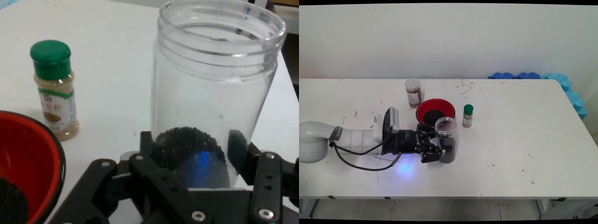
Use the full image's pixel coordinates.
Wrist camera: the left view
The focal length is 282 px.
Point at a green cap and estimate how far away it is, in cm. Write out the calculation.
Position in the image: (51, 61)
Edge pixels: (50, 40), (50, 80)
Size in the image = 80 - 40 = 40 px
Physical size ≈ 4.0 cm
Depth = focal length · physical size / size in the image = 282 · 4.0 / 40 = 28.2 cm
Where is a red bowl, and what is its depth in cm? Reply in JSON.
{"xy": [28, 159], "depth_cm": 25.7}
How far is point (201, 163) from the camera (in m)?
0.151
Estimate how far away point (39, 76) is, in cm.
27.1
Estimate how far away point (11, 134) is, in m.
0.257
